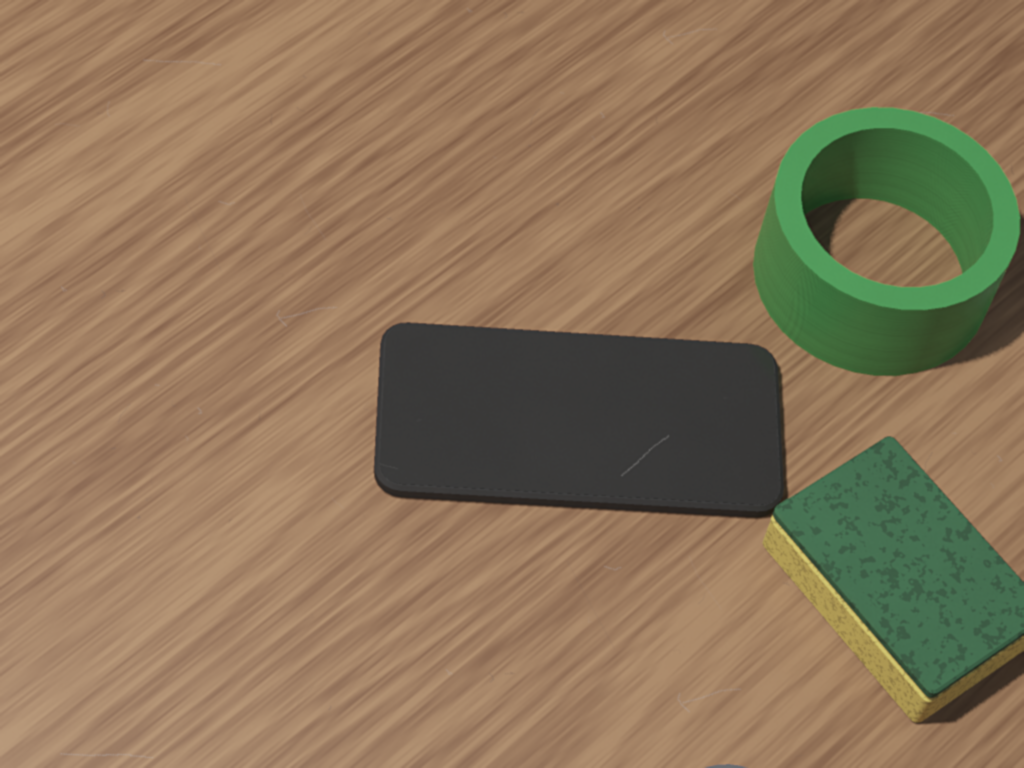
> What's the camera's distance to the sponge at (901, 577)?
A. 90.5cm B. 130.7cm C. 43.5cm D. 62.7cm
A
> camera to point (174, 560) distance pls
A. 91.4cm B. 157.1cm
A
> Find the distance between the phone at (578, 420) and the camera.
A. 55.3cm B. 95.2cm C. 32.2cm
B
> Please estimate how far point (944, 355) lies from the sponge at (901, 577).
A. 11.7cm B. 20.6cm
A
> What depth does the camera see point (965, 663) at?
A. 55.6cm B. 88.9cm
B
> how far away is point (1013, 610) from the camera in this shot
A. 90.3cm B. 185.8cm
A
